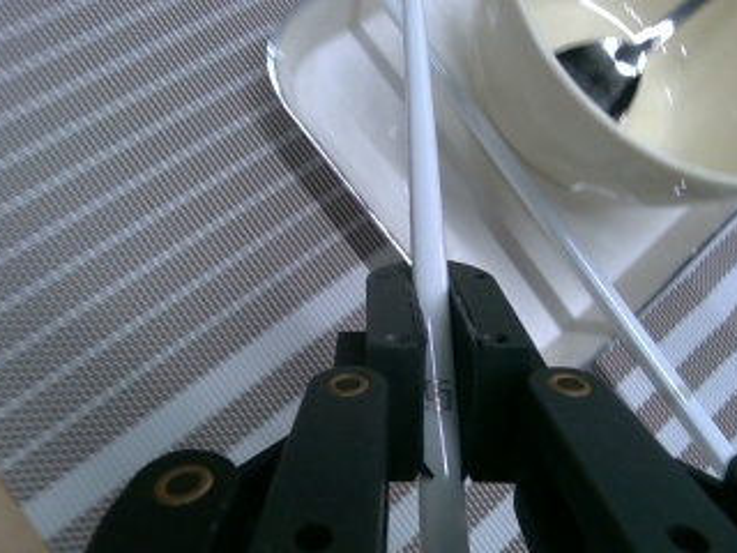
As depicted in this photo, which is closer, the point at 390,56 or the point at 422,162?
the point at 422,162

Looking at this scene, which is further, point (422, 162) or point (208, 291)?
point (208, 291)

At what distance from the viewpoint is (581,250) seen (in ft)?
0.598

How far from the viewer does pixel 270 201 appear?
0.168 m

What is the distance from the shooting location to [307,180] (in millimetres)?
172

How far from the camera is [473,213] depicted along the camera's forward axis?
0.180 m

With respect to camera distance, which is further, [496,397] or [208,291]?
[208,291]

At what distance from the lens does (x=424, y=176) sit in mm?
108

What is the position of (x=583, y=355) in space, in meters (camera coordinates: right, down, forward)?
(0.071, 0.026, 0.163)

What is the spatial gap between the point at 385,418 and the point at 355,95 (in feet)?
0.465

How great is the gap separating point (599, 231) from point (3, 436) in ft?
0.673

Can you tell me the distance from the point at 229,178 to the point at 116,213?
36mm

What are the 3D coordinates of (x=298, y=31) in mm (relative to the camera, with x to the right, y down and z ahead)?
(-23, -82, 166)

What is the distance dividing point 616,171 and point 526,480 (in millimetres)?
95

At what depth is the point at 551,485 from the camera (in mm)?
66

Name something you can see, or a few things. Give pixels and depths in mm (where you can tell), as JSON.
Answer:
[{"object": "metal spoon", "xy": [616, 58], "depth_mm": 167}, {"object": "thin white chopstick", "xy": [415, 139]}, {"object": "white square plate", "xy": [339, 79], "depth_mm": 179}, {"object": "cream bowl", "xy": [641, 127]}]

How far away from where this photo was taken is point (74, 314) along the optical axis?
0.494 feet

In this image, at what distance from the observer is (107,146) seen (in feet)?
0.531
